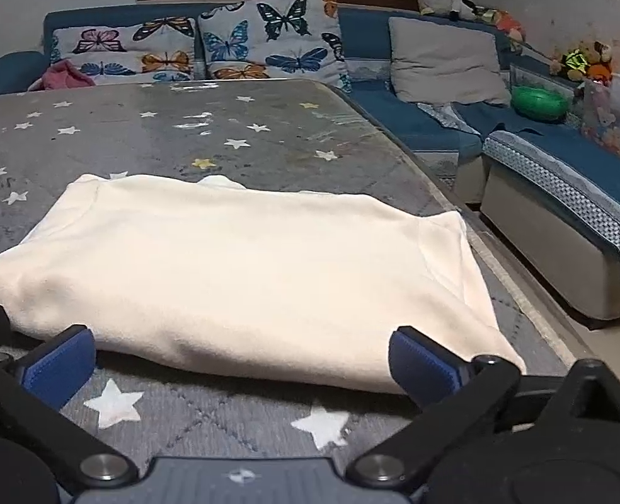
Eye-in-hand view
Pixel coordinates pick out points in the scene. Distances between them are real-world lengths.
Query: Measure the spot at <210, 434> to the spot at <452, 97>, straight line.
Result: About 203.0 centimetres, straight-line.
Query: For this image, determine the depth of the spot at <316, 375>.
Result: 18.8 centimetres.
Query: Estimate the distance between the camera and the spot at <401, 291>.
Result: It's 22.6 centimetres away.
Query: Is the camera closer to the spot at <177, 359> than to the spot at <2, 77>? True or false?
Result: true
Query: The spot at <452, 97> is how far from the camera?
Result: Maybe 193.7 centimetres.
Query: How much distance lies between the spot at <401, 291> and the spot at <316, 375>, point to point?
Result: Somewhere around 6.4 centimetres.
